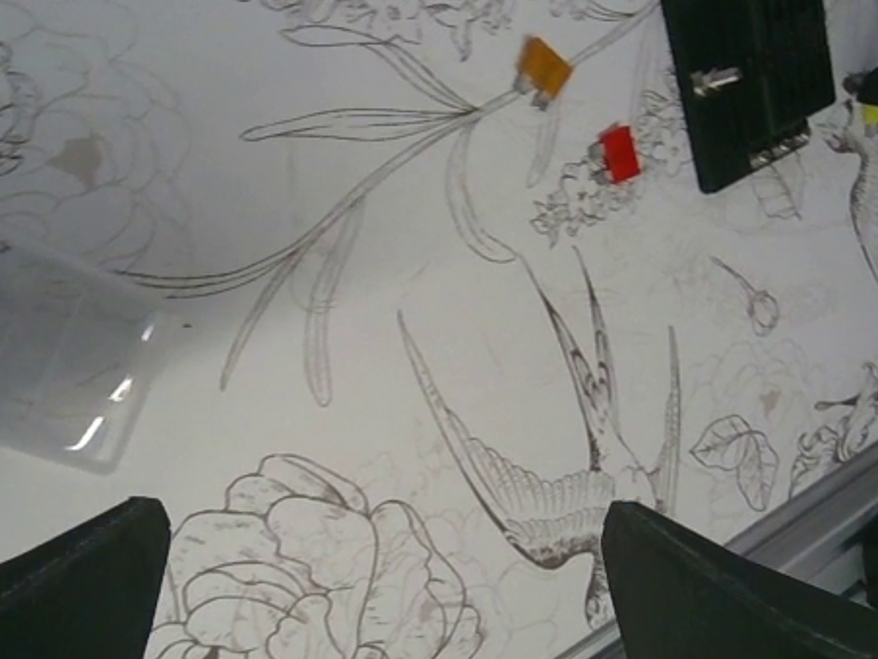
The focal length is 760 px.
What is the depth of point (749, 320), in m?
0.339
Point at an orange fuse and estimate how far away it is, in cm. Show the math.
Location: (545, 70)
Opposite edges: (519, 56), (561, 89)
Span in the image = √((561 − 519)² + (89 − 56)²) = 53 px
True span ≈ 1.9 cm
Distance from the camera = focal length × true span ÷ span in the image = 760 × 1.9 ÷ 53 = 27.2 cm
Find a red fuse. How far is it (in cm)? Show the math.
Location: (617, 156)
Opposite edges: (614, 127), (625, 180)
Span in the image = √((625 − 614)² + (180 − 127)²) = 54 px
True span ≈ 2.0 cm
Distance from the camera = focal length × true span ÷ span in the image = 760 × 2.0 ÷ 54 = 28.1 cm
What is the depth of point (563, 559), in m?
0.305
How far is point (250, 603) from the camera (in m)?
0.241
